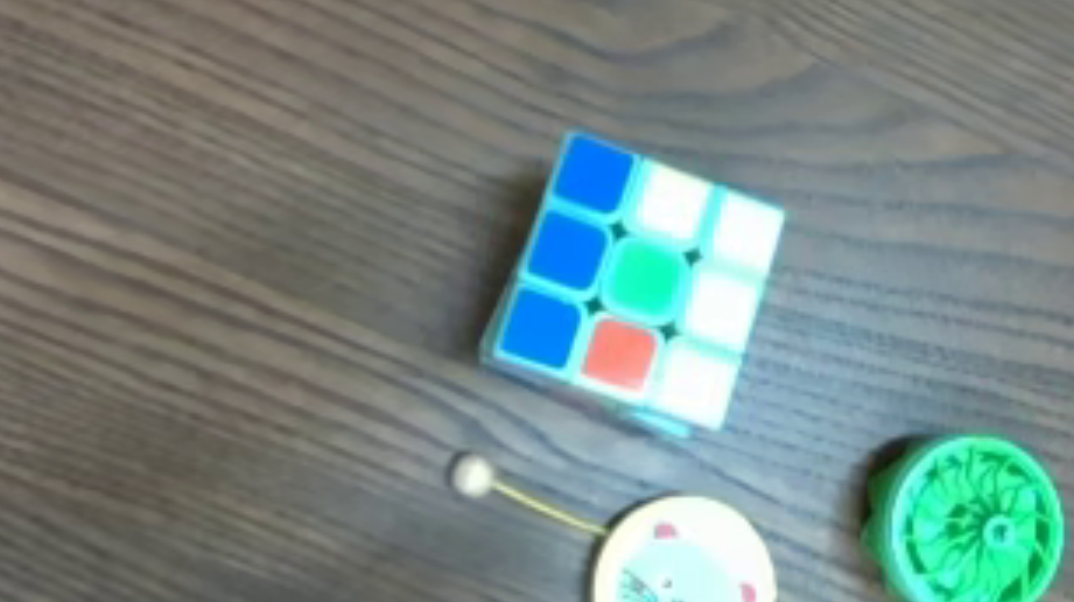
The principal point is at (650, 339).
**Question:** Estimate the camera-relative 3D coordinates of the green round disc. Units: metres. Axes: x forward, y left, z up.
**Answer:** (0.309, -0.086, -0.047)

